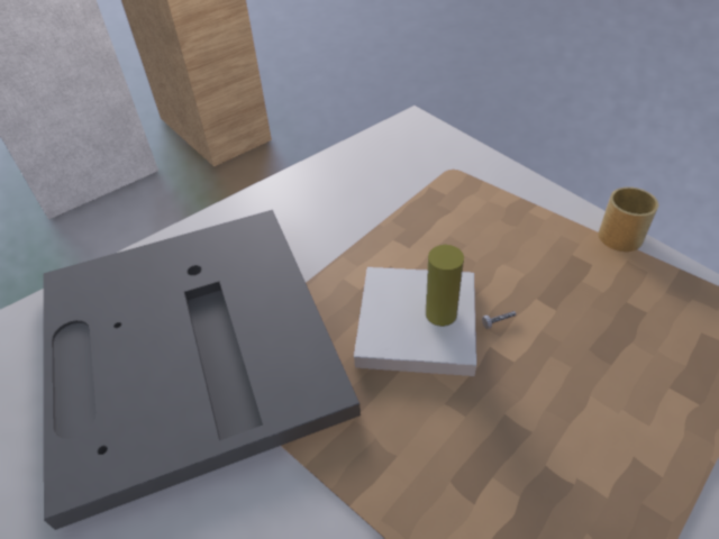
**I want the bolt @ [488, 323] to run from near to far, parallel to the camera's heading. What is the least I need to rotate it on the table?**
73 degrees.

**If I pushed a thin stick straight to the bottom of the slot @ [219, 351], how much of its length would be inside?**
1.0 cm.

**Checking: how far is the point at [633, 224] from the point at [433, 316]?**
17.4 cm.

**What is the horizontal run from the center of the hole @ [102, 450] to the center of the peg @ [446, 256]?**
23.0 cm.

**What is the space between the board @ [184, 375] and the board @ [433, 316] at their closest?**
0.9 cm.

